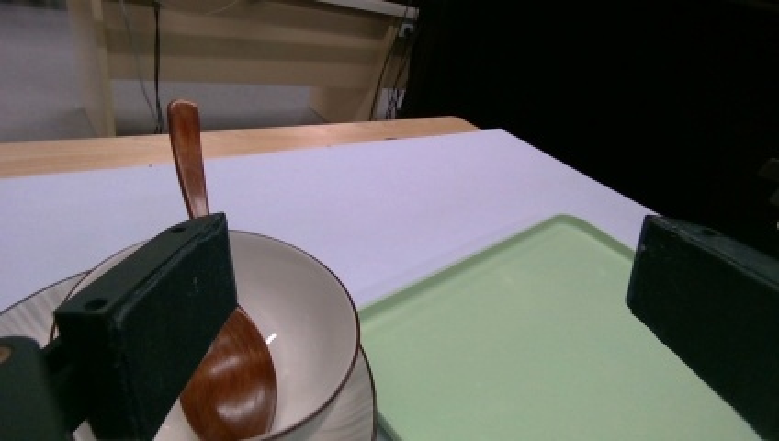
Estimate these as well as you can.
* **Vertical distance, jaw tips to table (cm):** 15.2
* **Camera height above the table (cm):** 21.0
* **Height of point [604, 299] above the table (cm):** 0.0
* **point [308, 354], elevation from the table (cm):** 3.7
